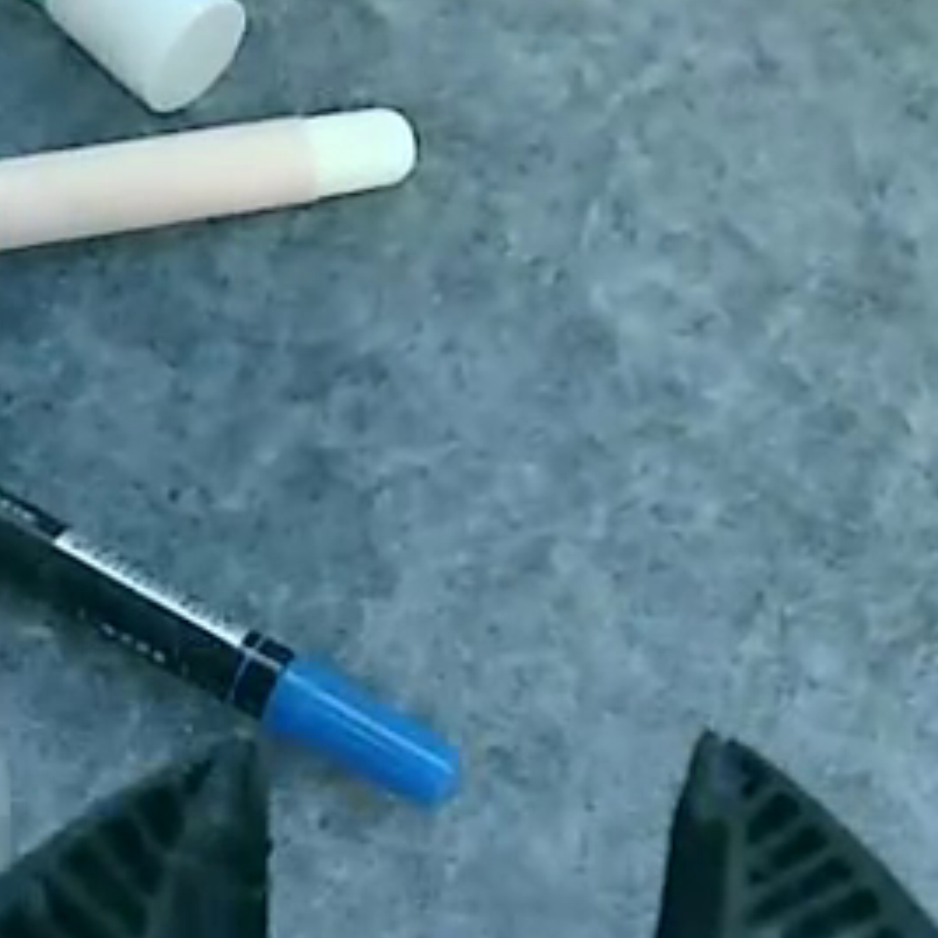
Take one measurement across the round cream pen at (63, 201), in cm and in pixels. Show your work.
Actual span ≈ 1.3 cm
Edge pixels: (56, 152), (69, 239)
Span in pixels = √((69 - 56)² + (239 - 152)²) = 88 px
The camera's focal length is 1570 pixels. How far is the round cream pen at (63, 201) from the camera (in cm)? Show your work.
Distance from the camera = focal length × actual span / span in pixels = 1570 × 1.3 / 88 = 23.2 cm
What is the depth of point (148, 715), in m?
0.215
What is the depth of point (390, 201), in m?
0.241
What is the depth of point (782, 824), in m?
0.115
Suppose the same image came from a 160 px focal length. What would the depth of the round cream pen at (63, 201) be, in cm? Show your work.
Distance from the camera = focal length × actual span / span in pixels = 160 × 1.3 / 88 = 2.4 cm
